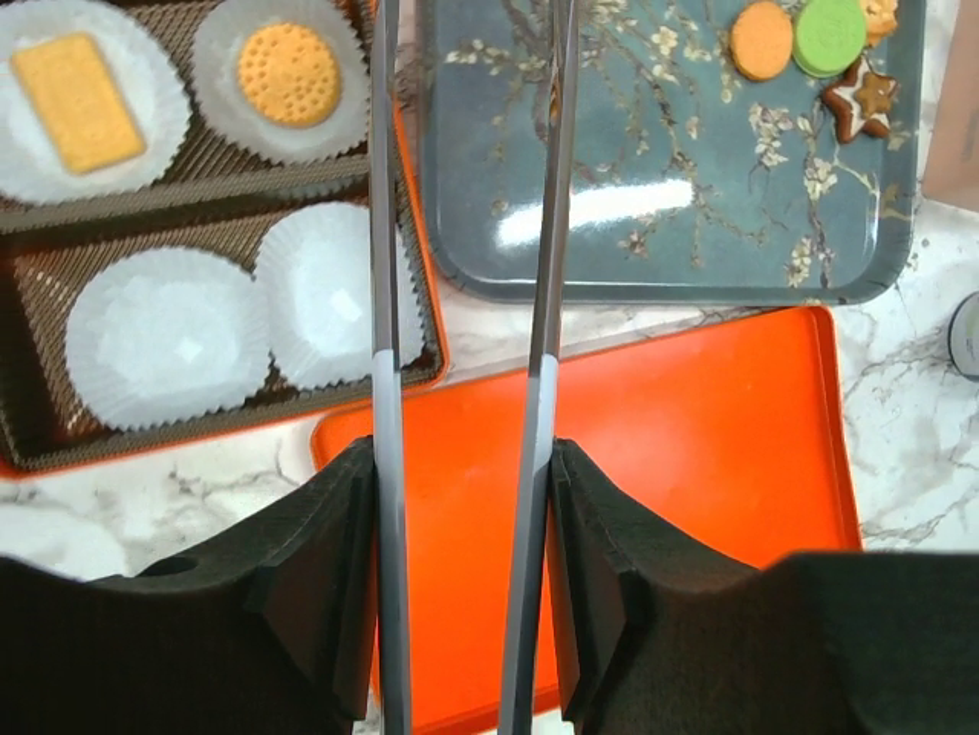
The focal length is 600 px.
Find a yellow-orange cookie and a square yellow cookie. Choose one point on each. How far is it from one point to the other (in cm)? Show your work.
Yellow-orange cookie: pixel (291, 80), depth ≈ 29.1 cm
Square yellow cookie: pixel (63, 75), depth ≈ 27.3 cm
Difference in the image plane ≈ 9.9 cm
Depth difference = 29.1 − 27.3 = 1.8 cm
Straight-line distance = √(difference in the image plane² + depth difference²) = √(9.9² + 1.8²) = 10.1 cm
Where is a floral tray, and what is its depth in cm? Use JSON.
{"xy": [722, 195], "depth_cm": 35.6}
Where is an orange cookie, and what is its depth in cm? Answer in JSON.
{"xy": [762, 29], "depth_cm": 34.5}
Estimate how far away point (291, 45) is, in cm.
29.0
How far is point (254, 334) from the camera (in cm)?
29.8
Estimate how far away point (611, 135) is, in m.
0.338
